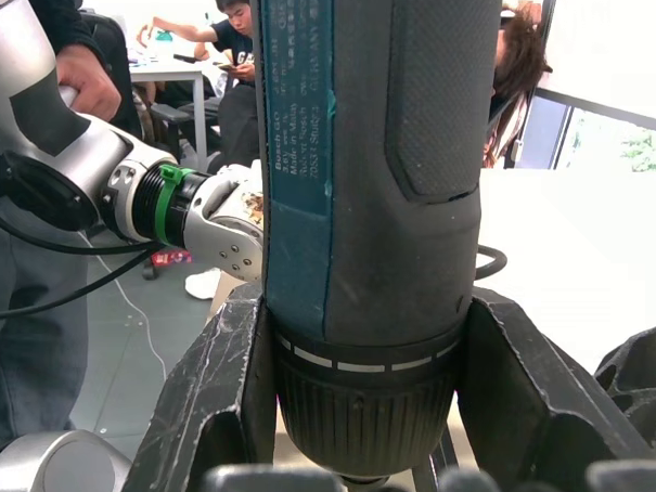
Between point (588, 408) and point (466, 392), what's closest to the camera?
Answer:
point (588, 408)
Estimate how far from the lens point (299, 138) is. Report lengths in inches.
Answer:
2.4 in
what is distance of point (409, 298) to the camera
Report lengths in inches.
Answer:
2.6 in
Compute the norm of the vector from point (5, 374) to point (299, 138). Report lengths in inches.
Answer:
29.6 in
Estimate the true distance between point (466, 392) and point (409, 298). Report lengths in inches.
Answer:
1.1 in
